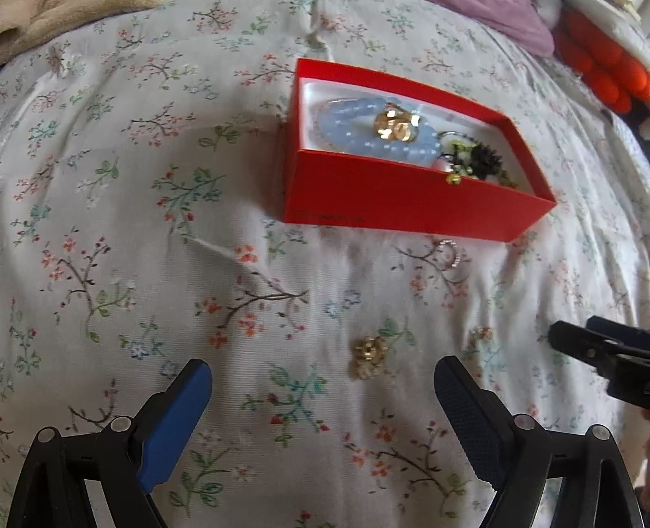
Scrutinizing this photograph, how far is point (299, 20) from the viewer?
240 mm

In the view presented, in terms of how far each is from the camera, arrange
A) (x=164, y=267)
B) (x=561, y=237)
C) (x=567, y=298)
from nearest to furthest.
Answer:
(x=164, y=267) < (x=567, y=298) < (x=561, y=237)

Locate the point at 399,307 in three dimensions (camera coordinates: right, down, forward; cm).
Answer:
(4.0, 1.9, 15.8)

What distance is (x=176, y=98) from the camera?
181 mm

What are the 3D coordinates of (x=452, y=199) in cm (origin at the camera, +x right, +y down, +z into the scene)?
(7.1, -4.1, 15.2)

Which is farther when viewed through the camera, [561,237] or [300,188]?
[561,237]

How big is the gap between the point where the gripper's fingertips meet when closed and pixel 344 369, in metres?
0.017

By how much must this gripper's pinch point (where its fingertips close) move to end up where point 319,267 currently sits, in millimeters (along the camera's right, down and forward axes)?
(-3, -38, 25)

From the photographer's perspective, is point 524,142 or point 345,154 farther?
point 524,142

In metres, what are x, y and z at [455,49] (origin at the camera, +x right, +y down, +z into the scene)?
(0.178, -0.307, 0.291)

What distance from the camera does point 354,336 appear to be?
0.478 feet

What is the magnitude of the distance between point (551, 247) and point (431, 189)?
15.9cm

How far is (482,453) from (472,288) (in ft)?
0.419

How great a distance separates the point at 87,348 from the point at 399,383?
163mm

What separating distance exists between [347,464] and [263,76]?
0.277 m

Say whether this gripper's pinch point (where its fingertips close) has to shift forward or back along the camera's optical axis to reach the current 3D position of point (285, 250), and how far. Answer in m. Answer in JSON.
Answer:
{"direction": "forward", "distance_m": 0.024}

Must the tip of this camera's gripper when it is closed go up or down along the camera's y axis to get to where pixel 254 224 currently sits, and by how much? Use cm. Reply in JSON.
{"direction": "up", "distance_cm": 6.1}

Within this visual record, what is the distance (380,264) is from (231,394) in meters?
0.104

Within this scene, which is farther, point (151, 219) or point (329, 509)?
point (151, 219)

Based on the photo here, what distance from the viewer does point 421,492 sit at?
4.66 inches

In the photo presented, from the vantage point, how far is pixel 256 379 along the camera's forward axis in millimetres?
127

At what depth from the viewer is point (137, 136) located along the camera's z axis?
16.1 cm

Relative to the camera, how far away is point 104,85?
0.178m

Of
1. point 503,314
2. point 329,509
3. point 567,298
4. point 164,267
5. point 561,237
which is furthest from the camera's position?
point 561,237

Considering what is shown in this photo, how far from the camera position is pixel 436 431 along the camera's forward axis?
0.437 feet

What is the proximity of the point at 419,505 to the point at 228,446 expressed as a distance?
4.09 inches

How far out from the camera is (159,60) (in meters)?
0.195
